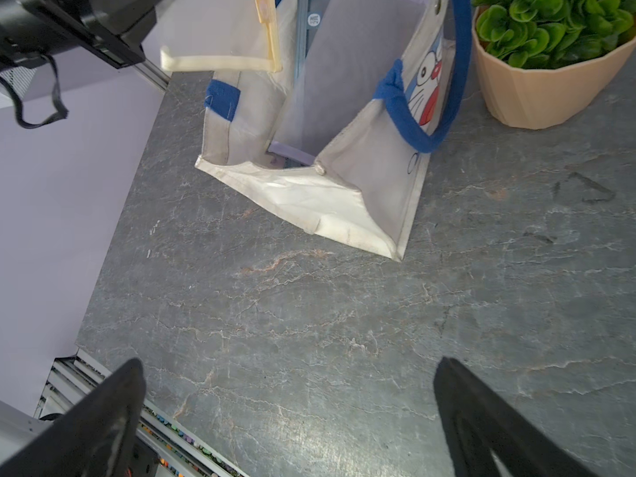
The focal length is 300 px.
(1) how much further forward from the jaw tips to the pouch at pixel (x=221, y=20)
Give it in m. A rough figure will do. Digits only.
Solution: 0.19
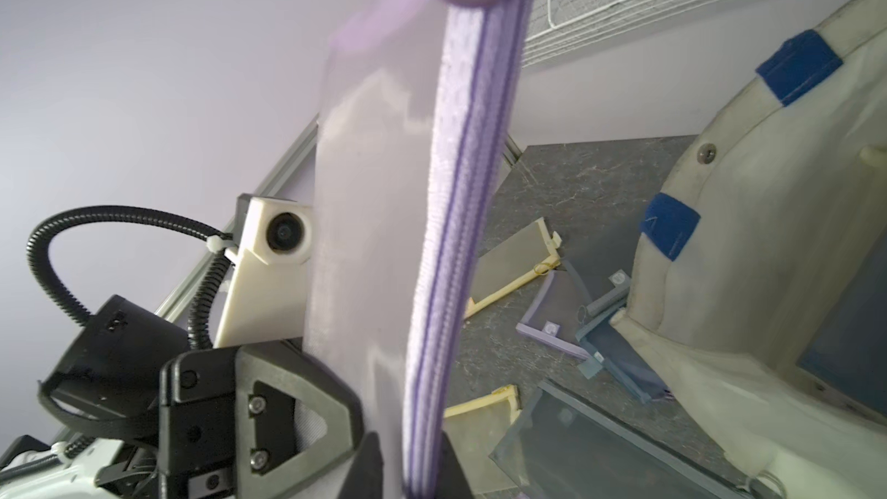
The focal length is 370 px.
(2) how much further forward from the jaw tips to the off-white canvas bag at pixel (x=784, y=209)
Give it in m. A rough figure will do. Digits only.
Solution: 0.22
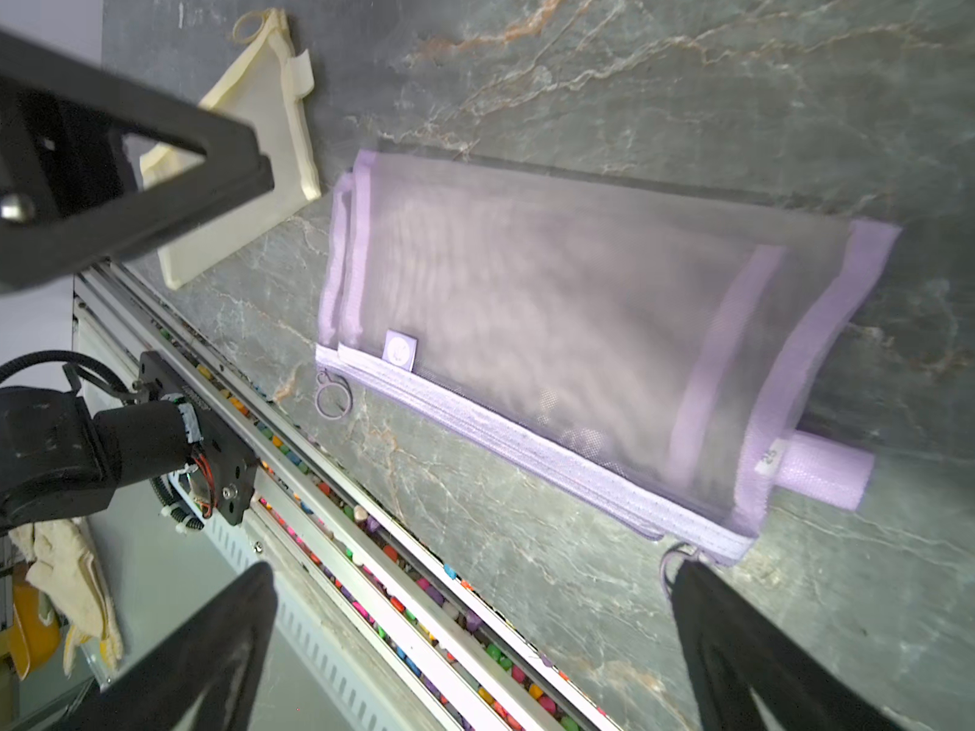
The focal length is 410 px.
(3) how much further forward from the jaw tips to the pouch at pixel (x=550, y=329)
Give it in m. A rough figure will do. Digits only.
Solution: 0.12
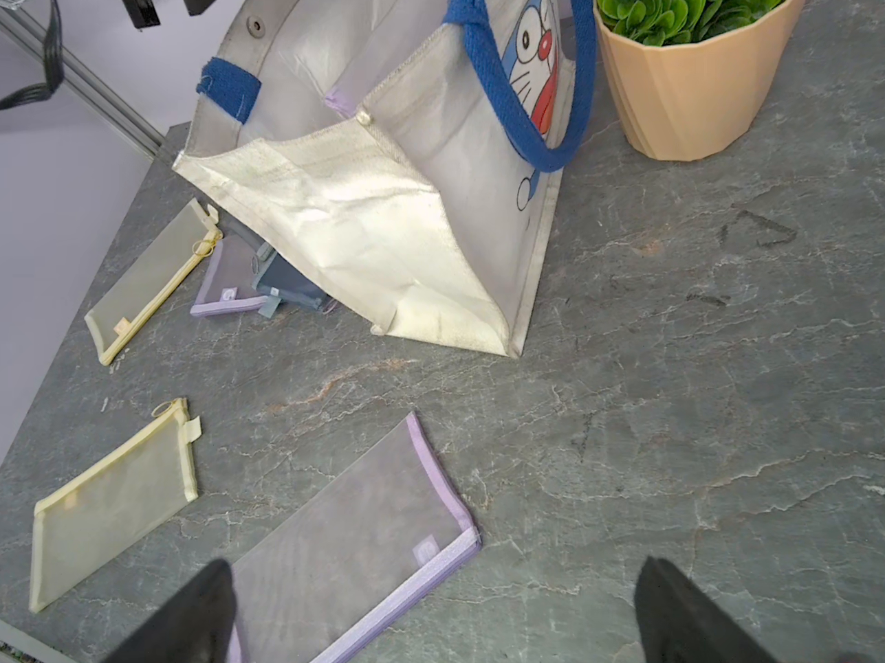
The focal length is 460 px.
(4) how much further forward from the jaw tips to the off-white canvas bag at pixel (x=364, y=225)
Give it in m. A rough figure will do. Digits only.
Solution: 0.25
